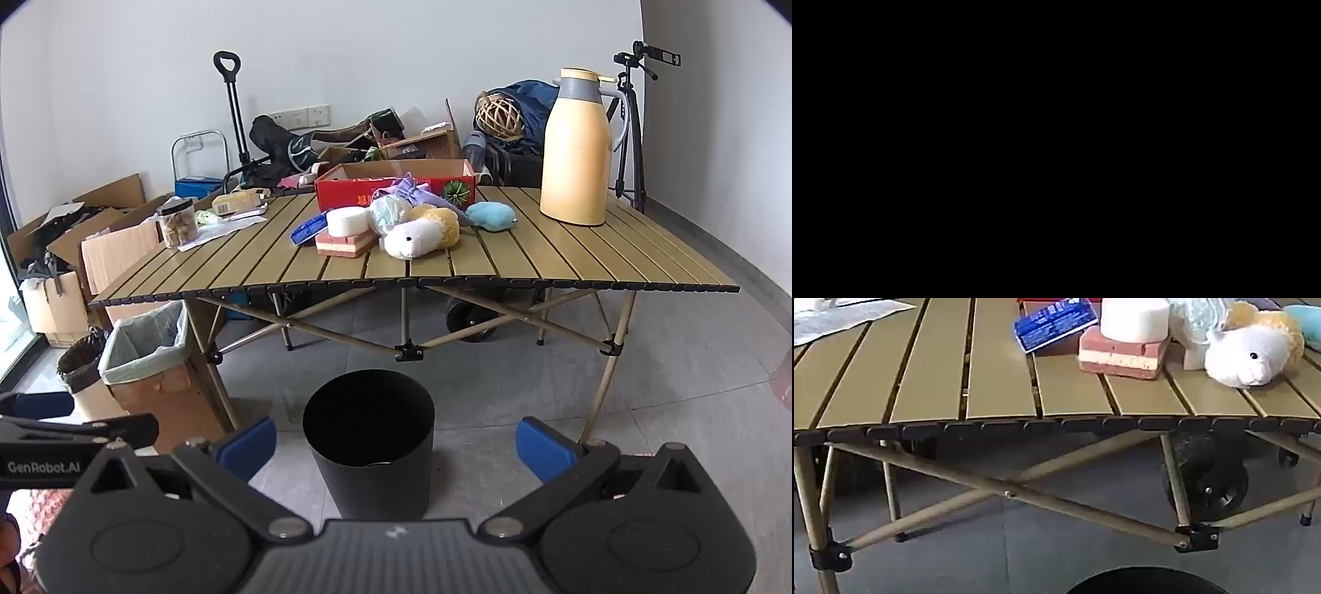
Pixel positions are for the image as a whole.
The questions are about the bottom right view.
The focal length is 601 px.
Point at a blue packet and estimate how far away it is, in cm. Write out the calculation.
Pixel: (1055, 323)
Edges: (1016, 339), (1092, 306)
Apparent span = sqrt((1092 - 1016)**2 + (339 - 306)**2) = 83 px
Real span ~ 7.7 cm
Distance from the camera = focal length * real span / apparent span = 601 * 7.7 / 83 = 55.8 cm
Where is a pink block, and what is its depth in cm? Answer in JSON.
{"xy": [1123, 355], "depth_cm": 50.6}
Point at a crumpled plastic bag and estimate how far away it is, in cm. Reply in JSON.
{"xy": [1200, 307], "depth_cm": 50.0}
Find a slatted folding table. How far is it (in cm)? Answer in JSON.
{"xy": [926, 375], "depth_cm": 51.2}
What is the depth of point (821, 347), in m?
0.578
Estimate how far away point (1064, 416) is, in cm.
45.4
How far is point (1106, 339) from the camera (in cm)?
50.7
